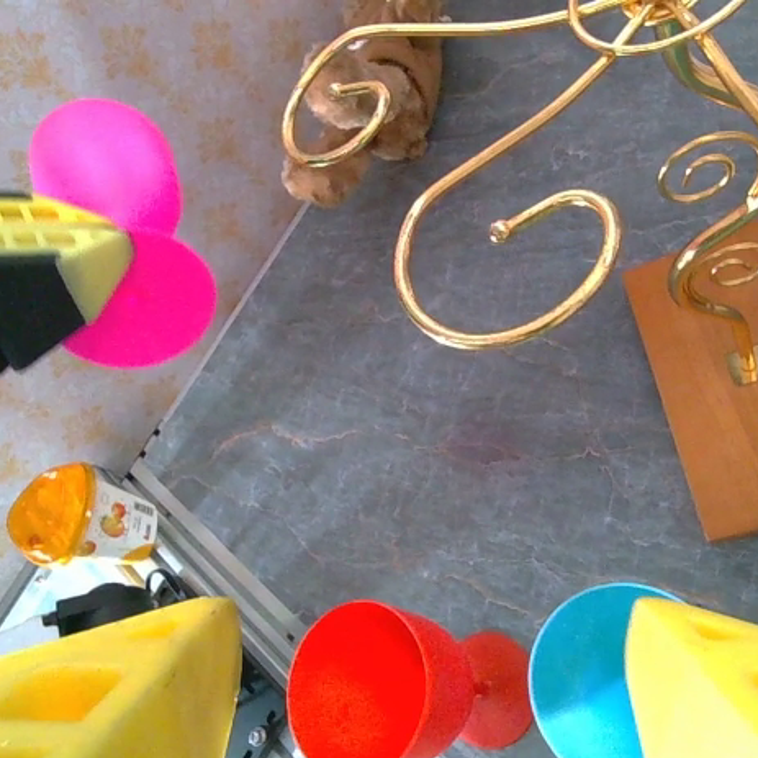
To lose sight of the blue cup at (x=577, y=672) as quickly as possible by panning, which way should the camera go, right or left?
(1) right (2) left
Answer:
2
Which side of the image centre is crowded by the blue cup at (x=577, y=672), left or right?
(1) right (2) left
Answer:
1
